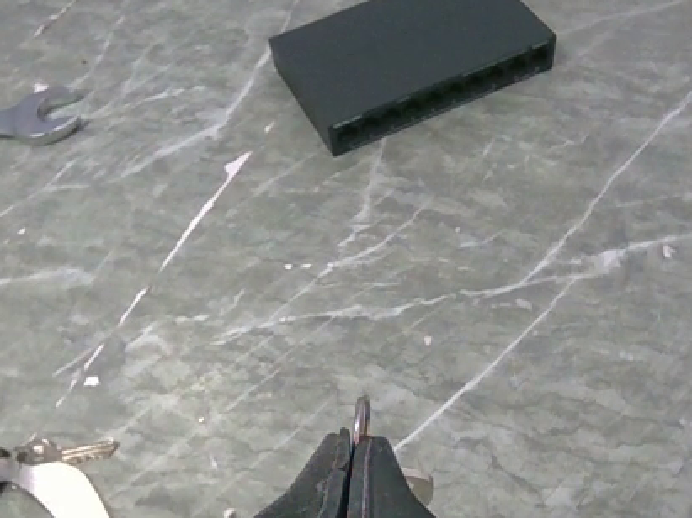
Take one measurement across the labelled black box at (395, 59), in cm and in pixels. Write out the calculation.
Actual size ≈ 16.2 cm
Edges: (296, 99), (526, 8)
Size in pixels = √((526 − 296)² + (99 − 8)²) = 247 px
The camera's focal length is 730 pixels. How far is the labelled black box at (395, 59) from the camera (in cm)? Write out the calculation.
Depth = focal length × actual size ÷ size in pixels = 730 × 16.2 ÷ 247 = 47.9 cm
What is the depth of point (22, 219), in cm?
45.1
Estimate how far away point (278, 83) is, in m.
0.495
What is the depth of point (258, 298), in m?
0.404
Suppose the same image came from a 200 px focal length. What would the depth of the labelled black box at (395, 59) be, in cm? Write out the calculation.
Depth = focal length × actual size ÷ size in pixels = 200 × 16.2 ÷ 247 = 13.1 cm
